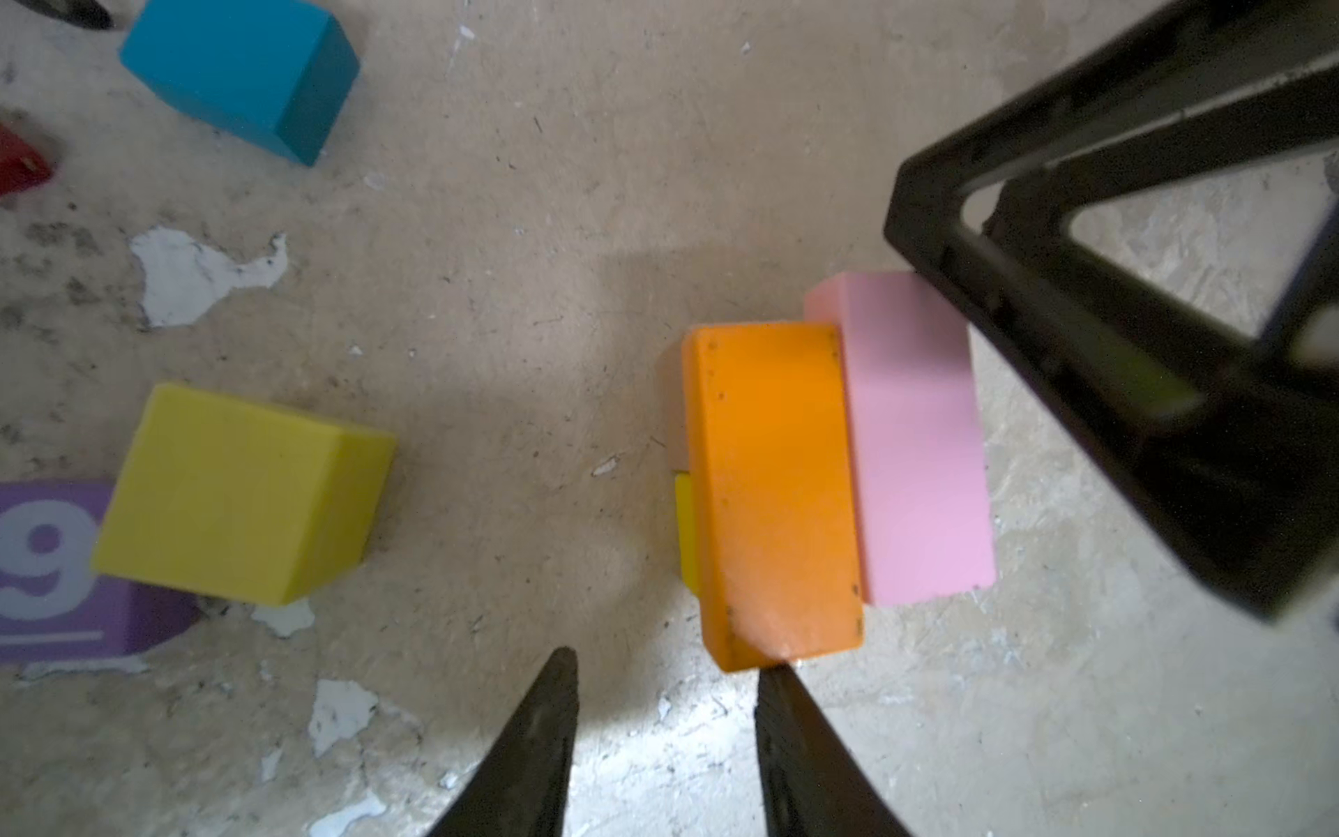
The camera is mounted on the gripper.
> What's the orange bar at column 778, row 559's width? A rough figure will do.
3 centimetres
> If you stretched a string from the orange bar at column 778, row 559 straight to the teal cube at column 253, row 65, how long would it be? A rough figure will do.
14 centimetres
